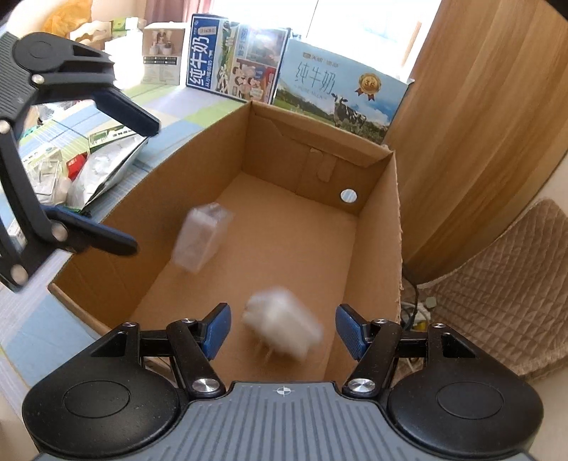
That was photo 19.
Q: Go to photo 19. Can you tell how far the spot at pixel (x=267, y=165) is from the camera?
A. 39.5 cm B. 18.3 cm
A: A. 39.5 cm
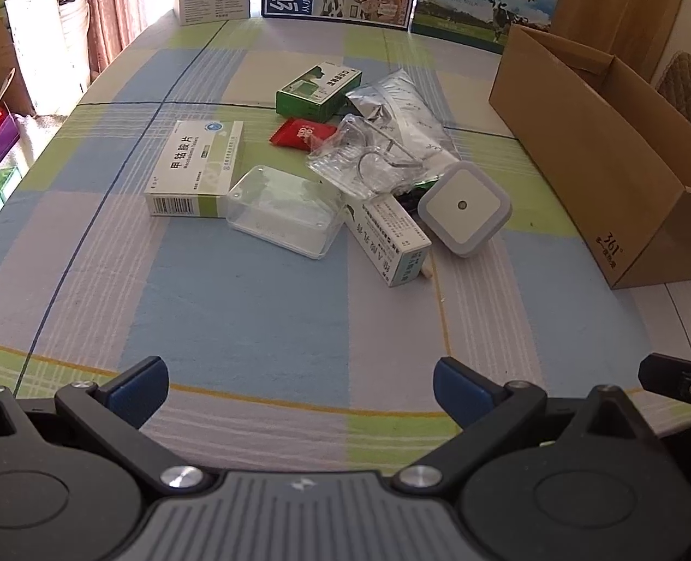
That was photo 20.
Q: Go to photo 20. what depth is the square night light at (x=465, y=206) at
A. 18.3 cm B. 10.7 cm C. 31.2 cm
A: C. 31.2 cm
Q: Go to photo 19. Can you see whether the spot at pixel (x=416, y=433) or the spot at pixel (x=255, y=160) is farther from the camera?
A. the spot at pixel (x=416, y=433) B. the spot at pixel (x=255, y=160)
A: B. the spot at pixel (x=255, y=160)
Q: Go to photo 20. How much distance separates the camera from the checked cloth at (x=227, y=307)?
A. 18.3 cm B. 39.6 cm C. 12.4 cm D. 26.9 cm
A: D. 26.9 cm
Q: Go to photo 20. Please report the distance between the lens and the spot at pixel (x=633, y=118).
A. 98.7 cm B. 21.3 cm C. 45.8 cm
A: C. 45.8 cm
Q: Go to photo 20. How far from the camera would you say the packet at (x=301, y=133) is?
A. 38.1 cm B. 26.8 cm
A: A. 38.1 cm
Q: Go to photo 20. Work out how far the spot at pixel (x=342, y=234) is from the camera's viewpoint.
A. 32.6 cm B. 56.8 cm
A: A. 32.6 cm
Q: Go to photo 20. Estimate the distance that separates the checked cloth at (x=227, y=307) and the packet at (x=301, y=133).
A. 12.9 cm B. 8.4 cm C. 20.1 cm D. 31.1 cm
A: C. 20.1 cm
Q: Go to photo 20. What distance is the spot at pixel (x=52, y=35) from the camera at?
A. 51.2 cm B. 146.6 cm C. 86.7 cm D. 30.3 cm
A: C. 86.7 cm
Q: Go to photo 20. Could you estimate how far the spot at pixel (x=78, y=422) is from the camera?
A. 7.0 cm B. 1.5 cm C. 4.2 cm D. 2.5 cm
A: A. 7.0 cm
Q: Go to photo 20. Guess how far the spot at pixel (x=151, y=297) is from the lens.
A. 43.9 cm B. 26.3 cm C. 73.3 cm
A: B. 26.3 cm
